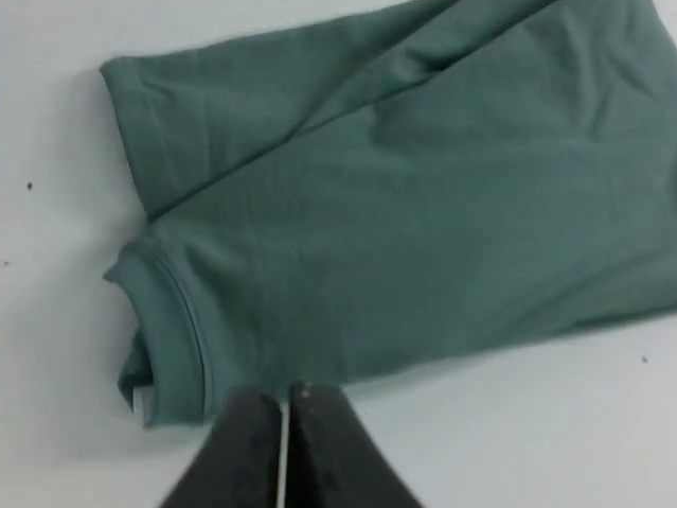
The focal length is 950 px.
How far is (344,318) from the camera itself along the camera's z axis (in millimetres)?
468

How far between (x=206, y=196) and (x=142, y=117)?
6.0 cm

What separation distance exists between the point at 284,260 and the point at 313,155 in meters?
0.061

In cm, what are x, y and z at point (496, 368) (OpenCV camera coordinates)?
(8.2, 5.9, 50.9)

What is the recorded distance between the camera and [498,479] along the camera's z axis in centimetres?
49.1

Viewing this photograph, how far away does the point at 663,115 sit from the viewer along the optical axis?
0.530 meters

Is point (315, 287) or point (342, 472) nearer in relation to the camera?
point (342, 472)

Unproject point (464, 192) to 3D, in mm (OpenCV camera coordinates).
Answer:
(65, -32, 498)

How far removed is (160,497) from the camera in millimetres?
472

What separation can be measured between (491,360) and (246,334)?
0.132 meters

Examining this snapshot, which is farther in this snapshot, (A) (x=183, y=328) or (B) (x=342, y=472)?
(A) (x=183, y=328)

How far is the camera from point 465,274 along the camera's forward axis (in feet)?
1.580

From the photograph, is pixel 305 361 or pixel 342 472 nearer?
pixel 342 472

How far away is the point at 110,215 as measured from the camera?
51.5 centimetres

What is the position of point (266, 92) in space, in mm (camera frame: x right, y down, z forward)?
(-40, -90, 526)

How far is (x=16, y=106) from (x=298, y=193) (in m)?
0.175

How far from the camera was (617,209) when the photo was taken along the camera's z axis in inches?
20.13

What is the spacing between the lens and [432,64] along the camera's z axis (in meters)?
0.526

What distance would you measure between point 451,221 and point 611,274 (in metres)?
0.086

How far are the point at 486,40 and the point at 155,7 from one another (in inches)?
7.65

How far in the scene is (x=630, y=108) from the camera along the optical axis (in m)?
0.527
